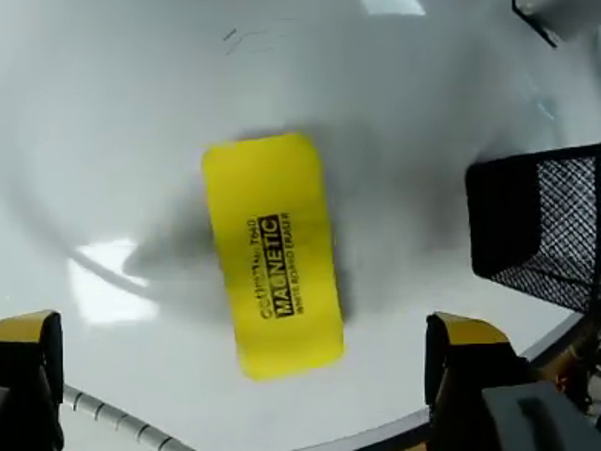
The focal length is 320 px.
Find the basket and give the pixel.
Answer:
(552, 218)

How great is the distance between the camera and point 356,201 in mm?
168

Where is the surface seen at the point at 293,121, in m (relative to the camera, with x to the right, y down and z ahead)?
(-0.003, -0.052, 0.157)

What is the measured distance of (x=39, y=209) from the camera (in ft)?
0.445

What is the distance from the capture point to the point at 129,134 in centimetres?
14.2

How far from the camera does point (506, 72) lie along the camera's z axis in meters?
0.183

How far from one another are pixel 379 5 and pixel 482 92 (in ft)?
0.290

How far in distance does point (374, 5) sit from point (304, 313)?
176 mm

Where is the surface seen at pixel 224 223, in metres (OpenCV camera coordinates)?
(-0.032, -0.001, 0.135)

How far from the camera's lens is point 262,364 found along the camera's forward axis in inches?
5.68

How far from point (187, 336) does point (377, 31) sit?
202 millimetres

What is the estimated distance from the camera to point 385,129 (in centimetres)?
16.7

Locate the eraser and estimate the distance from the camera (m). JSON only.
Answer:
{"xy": [275, 252], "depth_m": 0.139}

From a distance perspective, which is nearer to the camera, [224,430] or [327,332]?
[327,332]

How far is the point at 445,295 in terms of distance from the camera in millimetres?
187

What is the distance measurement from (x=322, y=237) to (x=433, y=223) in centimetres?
7.8

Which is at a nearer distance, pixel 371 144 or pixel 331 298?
pixel 331 298

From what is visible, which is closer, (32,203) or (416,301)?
(32,203)

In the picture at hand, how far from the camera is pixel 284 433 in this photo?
0.585 feet
